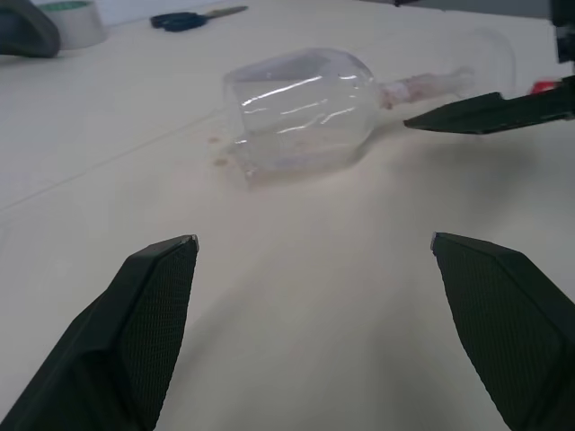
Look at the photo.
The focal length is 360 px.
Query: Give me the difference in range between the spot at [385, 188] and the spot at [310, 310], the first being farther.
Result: Approx. 6.8 cm
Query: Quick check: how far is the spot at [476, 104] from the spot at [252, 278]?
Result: Approx. 14.6 cm
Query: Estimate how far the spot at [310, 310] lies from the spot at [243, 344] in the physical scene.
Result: Approx. 3.3 cm
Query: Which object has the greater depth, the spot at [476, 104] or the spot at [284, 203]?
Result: The spot at [284, 203]
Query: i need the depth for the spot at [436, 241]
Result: Approx. 10.2 cm
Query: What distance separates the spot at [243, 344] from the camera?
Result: Approx. 14.1 cm
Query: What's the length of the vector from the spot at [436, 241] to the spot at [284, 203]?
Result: Approx. 12.5 cm
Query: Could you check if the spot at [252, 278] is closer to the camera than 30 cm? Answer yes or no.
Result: Yes
